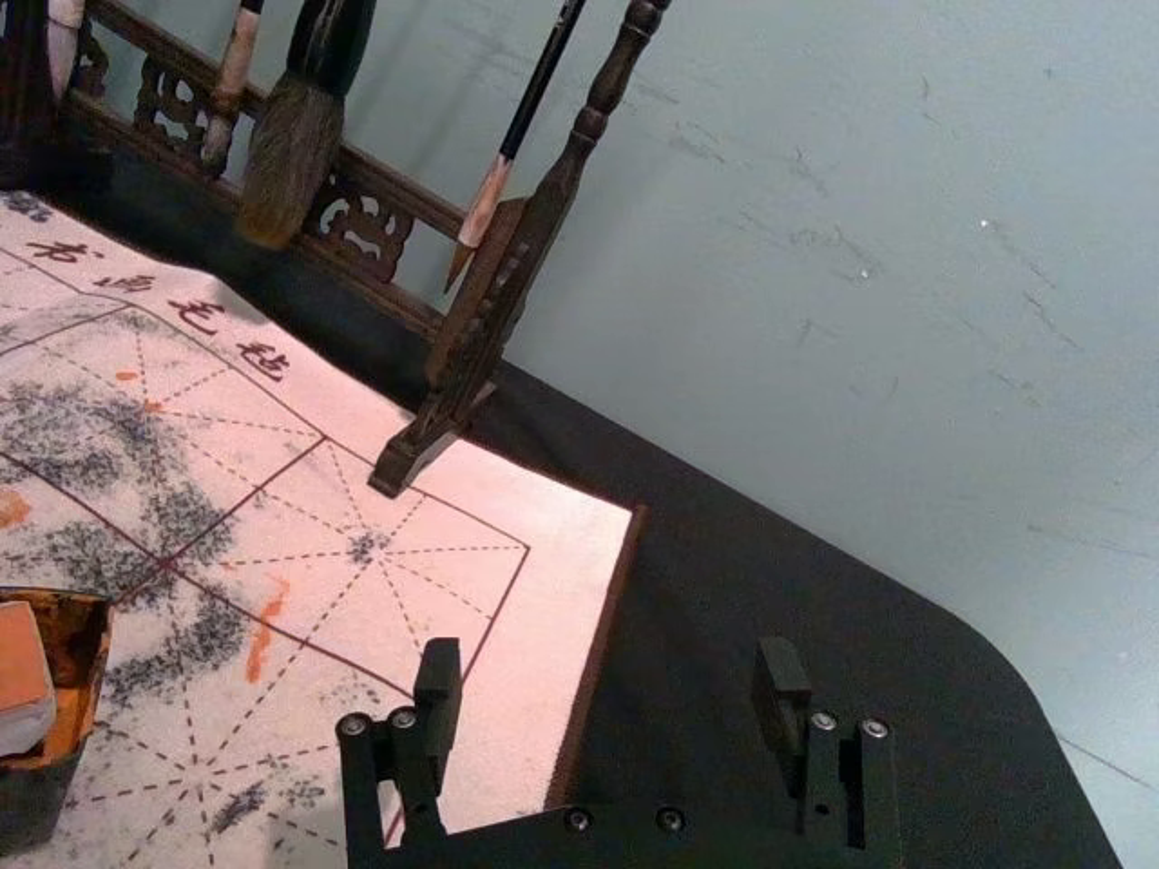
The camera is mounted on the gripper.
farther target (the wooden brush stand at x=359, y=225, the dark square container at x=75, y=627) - The wooden brush stand
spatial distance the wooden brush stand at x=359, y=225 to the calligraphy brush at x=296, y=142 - 4 centimetres
